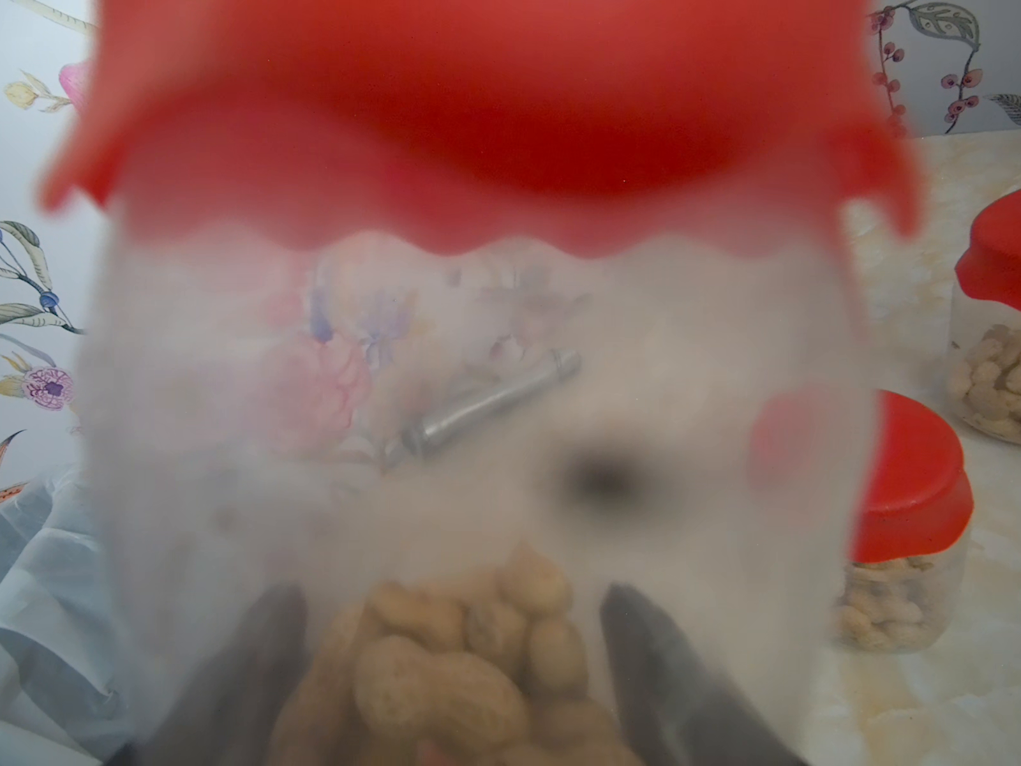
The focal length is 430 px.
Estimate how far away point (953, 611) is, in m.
0.213
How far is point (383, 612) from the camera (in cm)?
8.9
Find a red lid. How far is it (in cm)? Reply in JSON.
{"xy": [914, 519], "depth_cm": 16.0}
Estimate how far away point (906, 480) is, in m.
0.163
